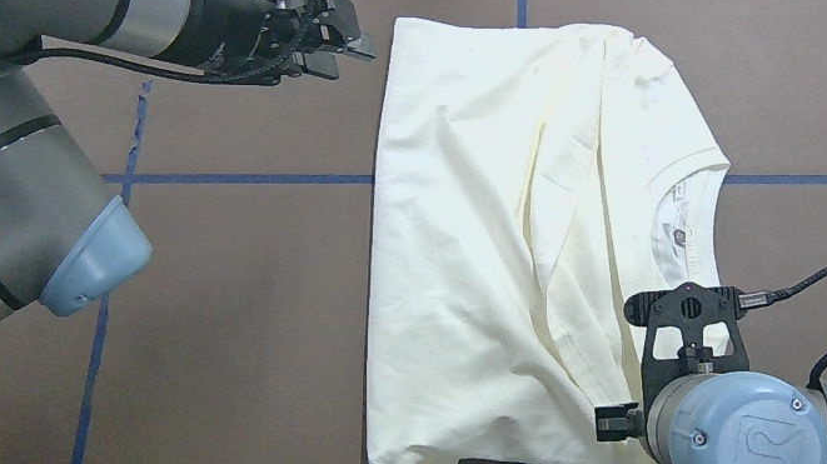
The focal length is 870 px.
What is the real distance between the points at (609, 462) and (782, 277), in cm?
25.2
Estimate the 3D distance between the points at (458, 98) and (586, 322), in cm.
26.9
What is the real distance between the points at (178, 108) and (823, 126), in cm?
68.5
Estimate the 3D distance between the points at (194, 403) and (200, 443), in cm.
4.1
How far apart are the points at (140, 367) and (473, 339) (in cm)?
31.5
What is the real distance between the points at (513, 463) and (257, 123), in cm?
45.2
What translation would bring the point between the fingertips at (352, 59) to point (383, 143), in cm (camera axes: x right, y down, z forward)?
-0.5, 4.3, 16.8
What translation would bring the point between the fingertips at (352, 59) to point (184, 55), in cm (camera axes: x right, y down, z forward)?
-7.7, 3.7, -15.2
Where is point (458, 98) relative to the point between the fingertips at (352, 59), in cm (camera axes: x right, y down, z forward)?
7.2, -0.3, 16.7
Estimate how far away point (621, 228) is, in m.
0.863
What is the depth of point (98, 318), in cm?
84.0
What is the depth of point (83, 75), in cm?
93.6
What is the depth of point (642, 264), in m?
0.850
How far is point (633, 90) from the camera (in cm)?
92.0
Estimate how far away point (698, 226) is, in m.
0.880
